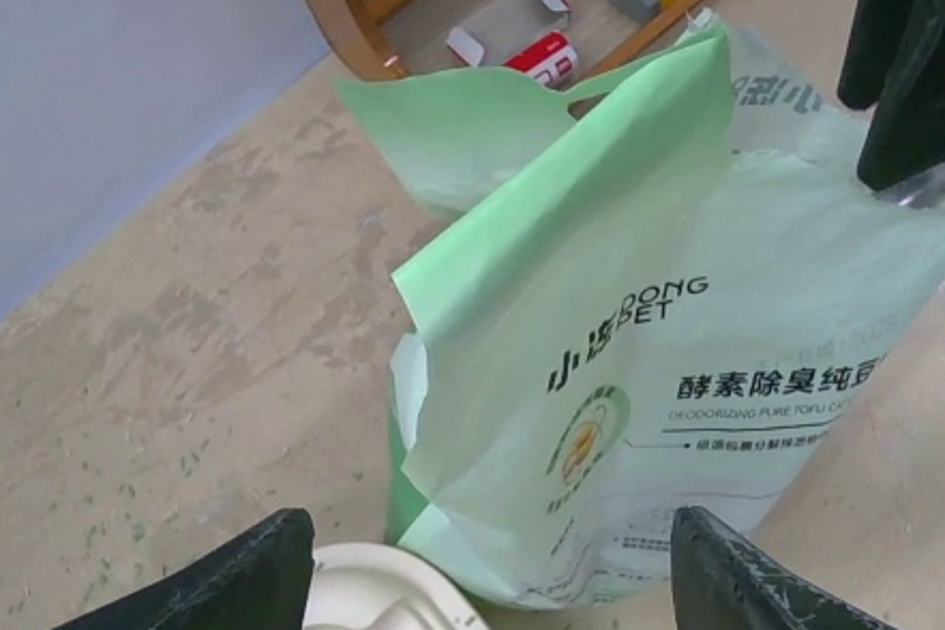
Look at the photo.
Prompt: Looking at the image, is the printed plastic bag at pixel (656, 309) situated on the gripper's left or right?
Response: right

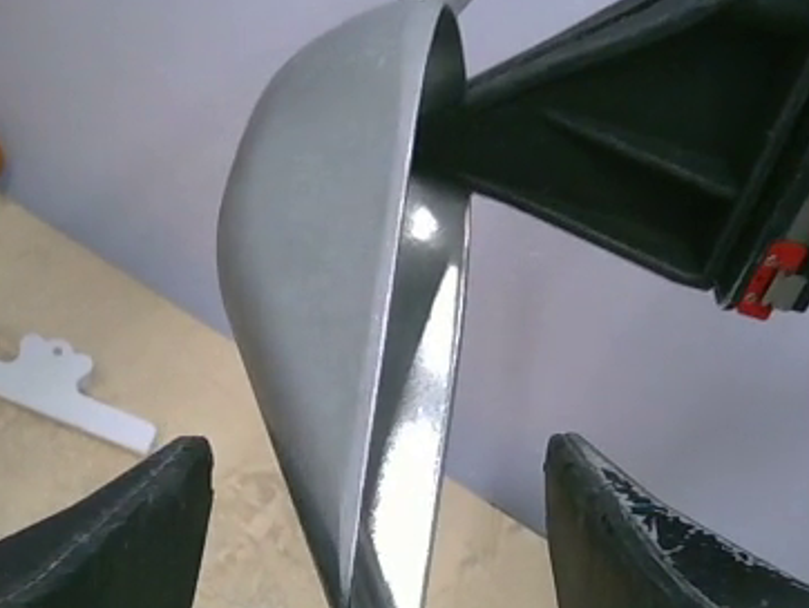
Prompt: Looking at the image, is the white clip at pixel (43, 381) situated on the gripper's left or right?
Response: left

